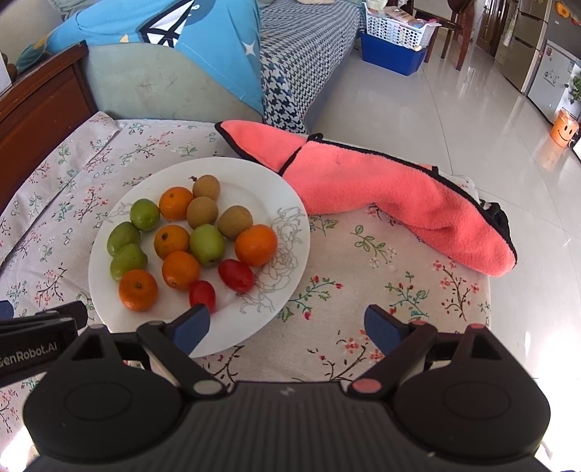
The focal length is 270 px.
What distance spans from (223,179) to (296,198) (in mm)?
80

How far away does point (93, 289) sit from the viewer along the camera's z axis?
0.622ft

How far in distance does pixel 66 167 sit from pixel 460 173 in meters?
1.071

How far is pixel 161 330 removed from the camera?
87 mm

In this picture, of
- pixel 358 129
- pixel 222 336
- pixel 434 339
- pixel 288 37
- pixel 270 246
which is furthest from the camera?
pixel 358 129

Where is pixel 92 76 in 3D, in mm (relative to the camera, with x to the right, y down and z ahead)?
(-337, -292, 308)

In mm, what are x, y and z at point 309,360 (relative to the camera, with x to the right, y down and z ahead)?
(16, 81, 178)

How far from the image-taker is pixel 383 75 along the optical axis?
1.239 metres

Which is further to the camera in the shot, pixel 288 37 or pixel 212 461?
pixel 288 37

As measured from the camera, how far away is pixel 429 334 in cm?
7.8

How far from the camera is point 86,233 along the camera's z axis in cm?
24.1

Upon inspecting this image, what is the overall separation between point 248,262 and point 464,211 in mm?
187

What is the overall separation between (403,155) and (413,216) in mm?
715

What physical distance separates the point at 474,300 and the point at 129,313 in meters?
0.295

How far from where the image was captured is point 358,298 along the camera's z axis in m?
0.204

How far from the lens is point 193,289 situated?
0.185 meters

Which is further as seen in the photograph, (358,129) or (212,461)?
(358,129)

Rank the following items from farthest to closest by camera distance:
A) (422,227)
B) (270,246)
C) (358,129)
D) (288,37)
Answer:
(358,129), (288,37), (422,227), (270,246)

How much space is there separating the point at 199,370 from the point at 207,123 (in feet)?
1.194

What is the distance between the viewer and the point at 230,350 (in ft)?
0.584

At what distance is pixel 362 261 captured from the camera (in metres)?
0.222

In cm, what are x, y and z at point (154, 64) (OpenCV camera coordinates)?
(-18.6, -25.5, 28.5)

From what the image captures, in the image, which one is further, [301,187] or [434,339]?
[301,187]
